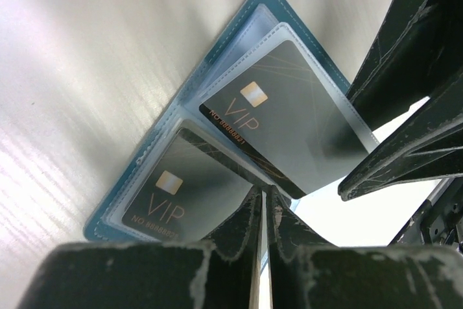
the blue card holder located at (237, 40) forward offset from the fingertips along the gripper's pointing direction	6.5 cm
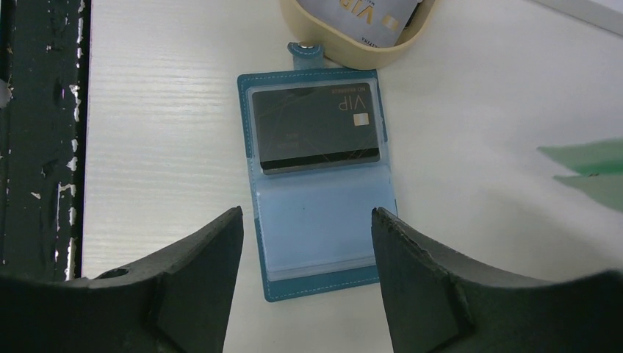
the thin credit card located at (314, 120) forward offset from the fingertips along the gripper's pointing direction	8.9 cm
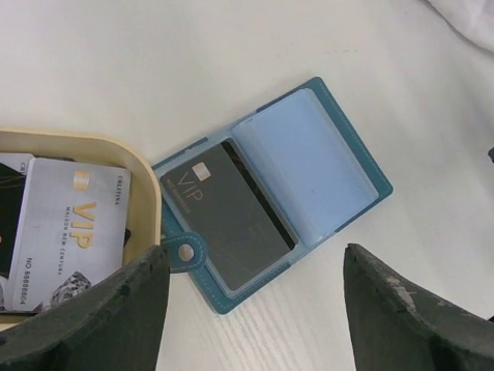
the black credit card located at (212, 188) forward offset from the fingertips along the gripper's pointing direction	11.0 cm
